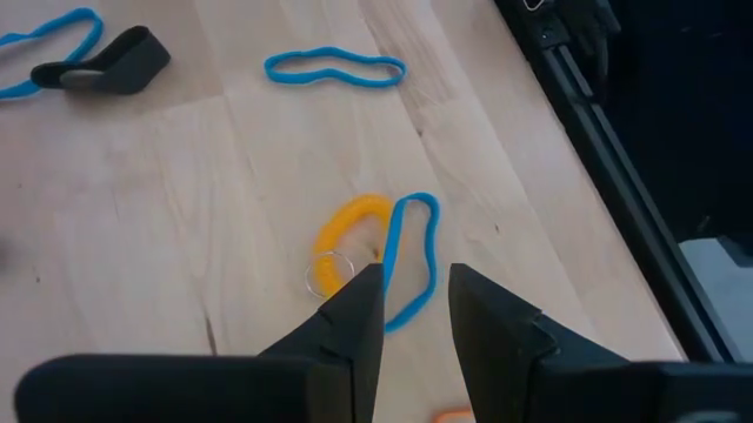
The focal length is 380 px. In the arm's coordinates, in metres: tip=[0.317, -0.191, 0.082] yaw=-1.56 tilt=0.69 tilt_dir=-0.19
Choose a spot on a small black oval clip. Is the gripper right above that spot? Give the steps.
Small black oval clip: at (119, 72)
Spot straight below the gripper: (373, 307)
Error right in the picture ≈ -0.131 m
Error up in the picture ≈ 0.108 m
Picture right, in the arm's axes = (cos(yaw), sin(yaw)) = (cos(-1.56), sin(-1.56)) = (0.011, -1.000)
Picture up, in the arm's axes = (-sin(yaw), cos(yaw)) = (1.000, 0.011)
Move = error right · picture right + error up · picture up = -0.131 · (0.011, -1.000) + 0.108 · (1.000, 0.011) = (0.107, 0.132) m
Target = tip + move = (0.317, -0.191) + (0.107, 0.132) = (0.424, -0.059) m
Distance to move = √(0.107² + 0.132²) = 0.170 m
Lined up (within 0.02 m)? 0.170 ≥ 0.02, so no
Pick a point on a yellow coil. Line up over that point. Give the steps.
Yellow coil: at (370, 205)
Spot straight below the gripper: (373, 307)
Error right in the picture ≈ -0.003 m
Error up in the picture ≈ 0.052 m
Picture right, in the arm's axes = (cos(yaw), sin(yaw)) = (cos(-1.56), sin(-1.56)) = (0.011, -1.000)
Picture up, in the arm's axes = (-sin(yaw), cos(yaw)) = (1.000, 0.011)
Move = error right · picture right + error up · picture up = -0.003 · (0.011, -1.000) + 0.052 · (1.000, 0.011) = (0.052, 0.004) m
Target = tip + move = (0.317, -0.191) + (0.052, 0.004) = (0.369, -0.187) m
Distance to move = √(0.052² + 0.004²) = 0.052 m
Lined up to begin with (within 0.02 m)? 0.052 ≥ 0.02, so no
